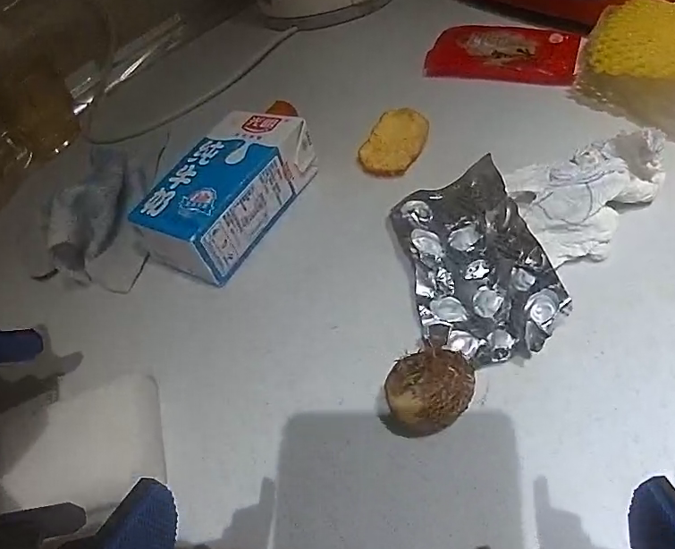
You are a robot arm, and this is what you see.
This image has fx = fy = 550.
Operator: what depth is pixel column 526, row 501 at
[1] 0.114 metres
[2] 0.067 metres
[3] 0.193 metres
[4] 0.040 metres
Robot: 3
Operator: what depth is pixel column 659, row 114 at
[1] 0.572 metres
[2] 0.298 metres
[3] 0.080 metres
[4] 0.155 metres
Robot: 2
Operator: what depth is pixel column 434, row 169 at
[1] 0.202 metres
[2] 0.328 metres
[3] 0.534 metres
[4] 0.868 metres
Robot: 2
Operator: what depth is pixel column 671, row 29 at
[1] 0.175 metres
[2] 0.287 metres
Robot: 2
Operator: what depth is pixel column 122, row 240 at
[1] 0.149 metres
[2] 0.098 metres
[3] 0.348 metres
[4] 0.228 metres
Robot: 3
Operator: what depth is pixel column 238, row 303 at
[1] 0.298 metres
[2] 0.202 metres
Robot: 1
Operator: How far does pixel column 38, row 51 lie from the point of view of this shot?
[1] 0.228 metres
[2] 1.015 metres
[3] 0.108 metres
[4] 0.481 metres
Robot: 4
